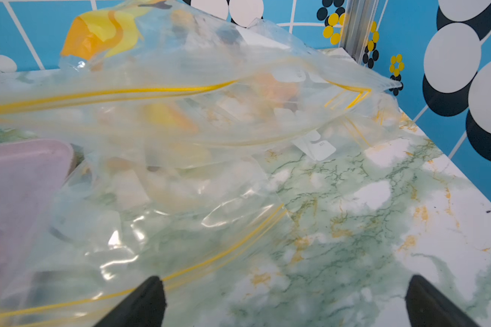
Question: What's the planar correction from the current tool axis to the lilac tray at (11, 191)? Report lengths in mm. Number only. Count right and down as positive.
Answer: -218, 33

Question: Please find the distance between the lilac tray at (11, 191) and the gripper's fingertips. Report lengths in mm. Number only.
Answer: 243

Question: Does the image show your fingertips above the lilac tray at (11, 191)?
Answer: no

